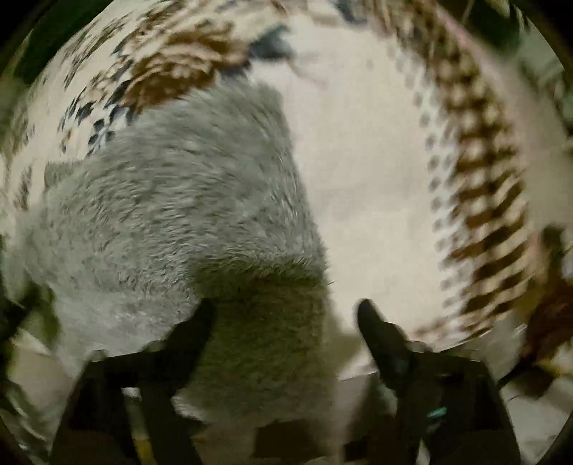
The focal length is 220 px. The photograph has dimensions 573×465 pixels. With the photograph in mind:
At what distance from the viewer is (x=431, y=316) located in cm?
14.2

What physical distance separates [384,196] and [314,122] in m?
0.07

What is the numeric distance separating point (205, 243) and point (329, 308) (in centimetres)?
9.8

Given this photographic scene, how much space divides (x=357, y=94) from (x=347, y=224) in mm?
97

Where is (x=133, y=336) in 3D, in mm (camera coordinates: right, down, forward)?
(-142, 88, 157)

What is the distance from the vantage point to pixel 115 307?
155mm

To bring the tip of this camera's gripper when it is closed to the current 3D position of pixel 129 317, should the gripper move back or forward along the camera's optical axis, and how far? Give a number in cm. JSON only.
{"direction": "forward", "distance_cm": 2.6}

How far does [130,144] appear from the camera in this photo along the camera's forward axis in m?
0.14

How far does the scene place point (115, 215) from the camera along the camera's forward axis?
0.474 ft

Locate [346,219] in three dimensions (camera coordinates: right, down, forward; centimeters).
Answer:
(4.0, -1.5, 13.9)

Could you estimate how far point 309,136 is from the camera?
13.2 centimetres

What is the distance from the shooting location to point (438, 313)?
0.463 feet

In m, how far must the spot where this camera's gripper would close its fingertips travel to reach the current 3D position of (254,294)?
0.03

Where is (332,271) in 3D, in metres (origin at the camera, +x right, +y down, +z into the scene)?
(0.032, 0.019, 0.144)

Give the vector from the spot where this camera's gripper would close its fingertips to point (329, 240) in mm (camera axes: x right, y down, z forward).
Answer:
(28, -38, 12)

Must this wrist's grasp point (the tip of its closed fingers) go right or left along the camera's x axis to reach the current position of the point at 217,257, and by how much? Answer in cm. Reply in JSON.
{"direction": "left", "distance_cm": 4.7}

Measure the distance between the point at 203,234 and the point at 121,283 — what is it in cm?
9.8

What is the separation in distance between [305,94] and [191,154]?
9.2cm

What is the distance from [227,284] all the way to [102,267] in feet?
0.42

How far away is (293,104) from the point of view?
0.13 meters

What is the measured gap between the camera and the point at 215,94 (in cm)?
13.2

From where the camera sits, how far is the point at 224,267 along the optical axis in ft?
0.48
